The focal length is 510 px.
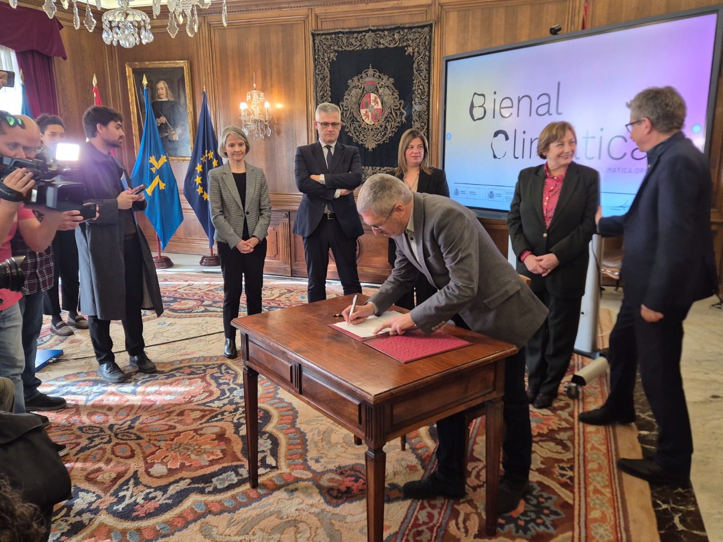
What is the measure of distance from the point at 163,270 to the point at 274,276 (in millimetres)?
1415

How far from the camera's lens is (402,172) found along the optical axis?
11.9 feet

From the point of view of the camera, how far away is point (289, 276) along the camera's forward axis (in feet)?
20.5

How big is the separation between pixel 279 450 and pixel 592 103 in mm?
3471

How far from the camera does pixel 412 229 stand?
1812mm

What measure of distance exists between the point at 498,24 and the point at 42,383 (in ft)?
16.4

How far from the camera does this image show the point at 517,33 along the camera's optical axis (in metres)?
5.06

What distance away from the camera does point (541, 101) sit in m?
4.35

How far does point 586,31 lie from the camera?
3.94 m

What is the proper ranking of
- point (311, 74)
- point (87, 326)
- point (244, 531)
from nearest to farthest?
1. point (244, 531)
2. point (87, 326)
3. point (311, 74)

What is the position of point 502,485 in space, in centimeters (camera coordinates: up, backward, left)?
(-88, -209, -57)

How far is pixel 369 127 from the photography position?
18.9ft

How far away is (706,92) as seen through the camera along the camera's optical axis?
11.1 feet

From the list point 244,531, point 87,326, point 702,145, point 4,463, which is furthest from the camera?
point 87,326

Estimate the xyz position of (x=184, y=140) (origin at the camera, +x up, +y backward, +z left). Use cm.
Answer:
(174, -682, 236)

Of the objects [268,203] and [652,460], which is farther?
[268,203]

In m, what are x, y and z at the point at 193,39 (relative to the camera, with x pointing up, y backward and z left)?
(2.91, -6.45, 2.12)

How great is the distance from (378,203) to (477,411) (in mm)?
860

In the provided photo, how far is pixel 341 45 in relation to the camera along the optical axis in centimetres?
570

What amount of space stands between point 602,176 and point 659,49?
3.05ft

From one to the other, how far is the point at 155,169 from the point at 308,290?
3204mm

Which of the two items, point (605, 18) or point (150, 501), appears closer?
point (150, 501)
